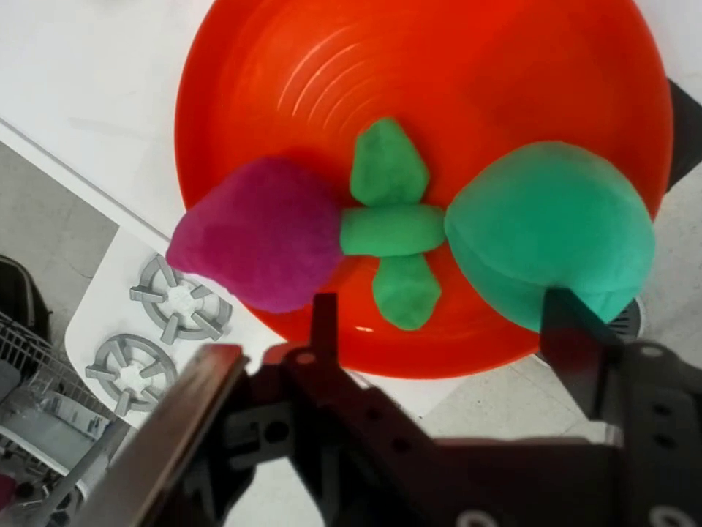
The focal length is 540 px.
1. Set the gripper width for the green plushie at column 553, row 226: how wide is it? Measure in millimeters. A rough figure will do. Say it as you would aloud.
fifty-seven millimetres
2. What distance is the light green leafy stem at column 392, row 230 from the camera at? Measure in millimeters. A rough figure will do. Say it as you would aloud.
two hundred eight millimetres
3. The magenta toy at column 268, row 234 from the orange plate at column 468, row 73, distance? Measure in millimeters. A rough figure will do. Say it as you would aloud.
ninety-five millimetres
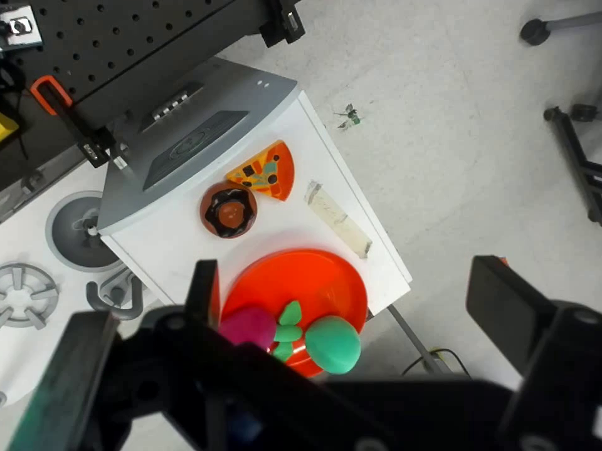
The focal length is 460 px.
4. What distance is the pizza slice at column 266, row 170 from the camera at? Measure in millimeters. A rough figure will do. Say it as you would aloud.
four hundred seventy-one millimetres
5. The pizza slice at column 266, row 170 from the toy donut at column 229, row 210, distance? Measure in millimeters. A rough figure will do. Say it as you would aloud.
fifty-six millimetres
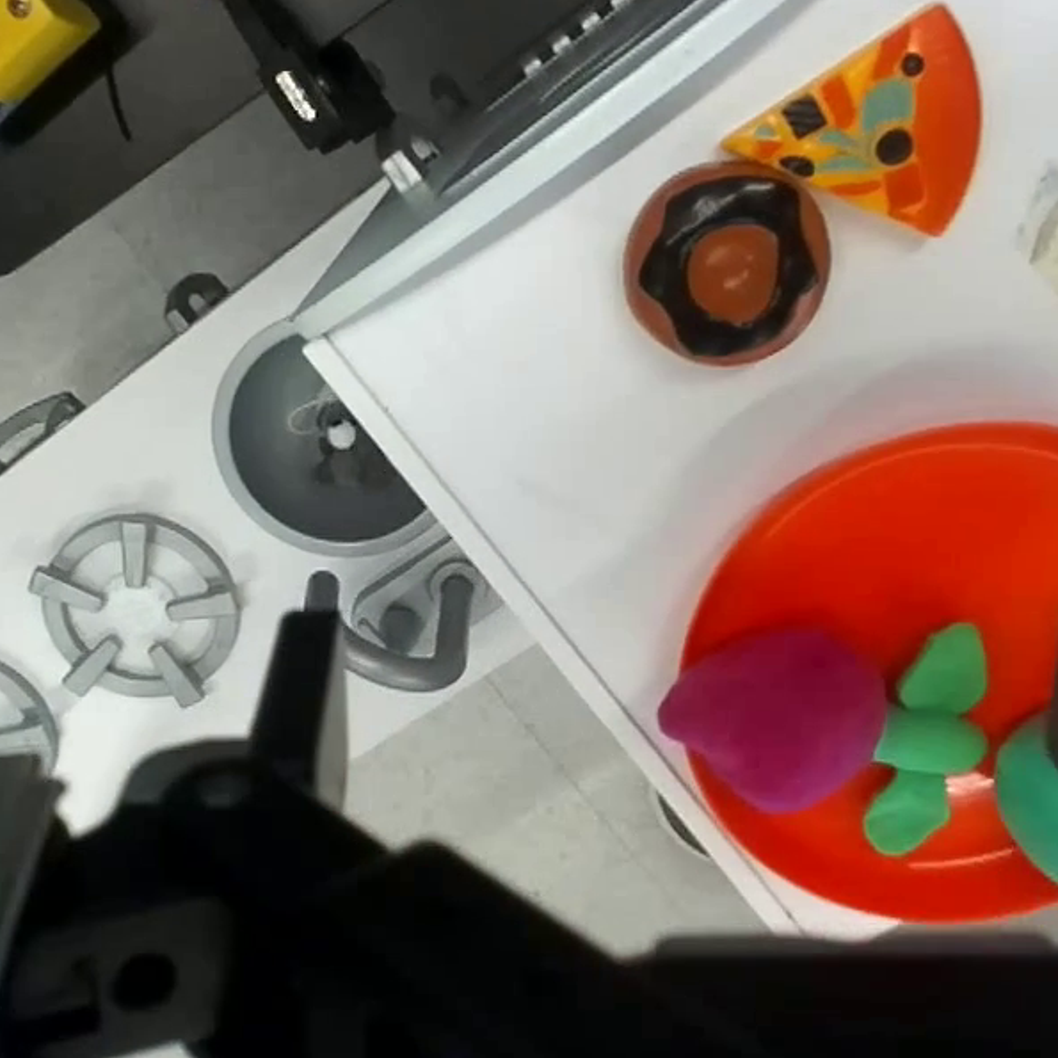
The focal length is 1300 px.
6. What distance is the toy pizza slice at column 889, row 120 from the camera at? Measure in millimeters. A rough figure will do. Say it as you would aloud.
three hundred sixty-five millimetres
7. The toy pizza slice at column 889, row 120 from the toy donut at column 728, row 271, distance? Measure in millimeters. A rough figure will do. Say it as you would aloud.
sixty millimetres
